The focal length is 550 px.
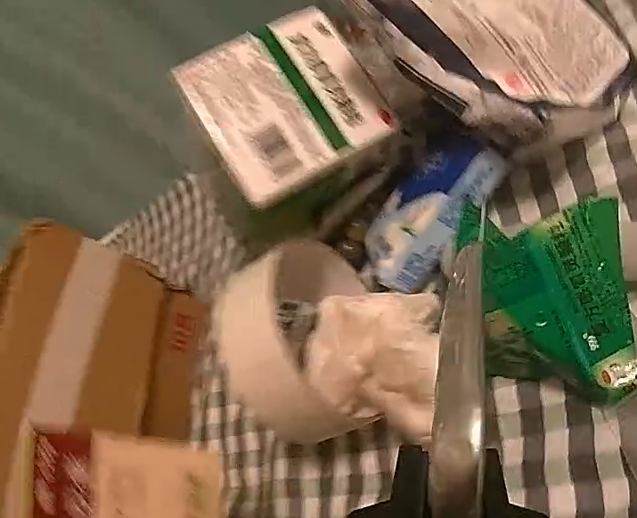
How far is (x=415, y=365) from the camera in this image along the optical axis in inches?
6.90

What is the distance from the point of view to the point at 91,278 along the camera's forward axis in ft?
1.118

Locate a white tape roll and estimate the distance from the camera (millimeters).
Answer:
[277,337], 197 millimeters

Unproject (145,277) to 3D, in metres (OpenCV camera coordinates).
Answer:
(-0.122, 0.011, 0.371)

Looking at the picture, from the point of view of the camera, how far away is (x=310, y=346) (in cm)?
20.2

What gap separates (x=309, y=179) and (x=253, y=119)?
0.116 feet

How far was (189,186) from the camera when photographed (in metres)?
0.499

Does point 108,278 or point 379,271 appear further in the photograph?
point 108,278

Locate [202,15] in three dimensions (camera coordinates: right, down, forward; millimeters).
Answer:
(-317, -605, 1262)

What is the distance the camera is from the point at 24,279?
1.013ft

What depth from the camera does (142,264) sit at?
37.1 cm

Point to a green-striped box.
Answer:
(277, 105)

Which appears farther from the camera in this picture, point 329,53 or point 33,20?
point 33,20

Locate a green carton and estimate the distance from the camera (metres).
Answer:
[561,303], 0.155 metres

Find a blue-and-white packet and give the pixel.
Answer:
[492,25]

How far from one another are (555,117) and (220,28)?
126.6cm

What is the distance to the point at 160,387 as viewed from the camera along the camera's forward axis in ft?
1.166

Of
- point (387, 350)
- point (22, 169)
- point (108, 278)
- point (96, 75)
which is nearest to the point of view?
point (387, 350)

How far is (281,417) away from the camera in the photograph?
8.01 inches

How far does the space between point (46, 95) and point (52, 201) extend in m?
0.209

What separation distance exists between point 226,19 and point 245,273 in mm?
1292
